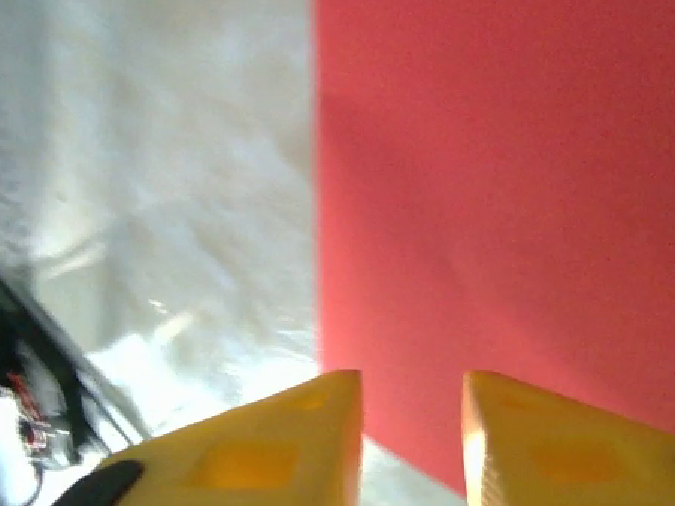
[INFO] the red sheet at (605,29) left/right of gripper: right
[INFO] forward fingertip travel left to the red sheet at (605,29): 15 millimeters
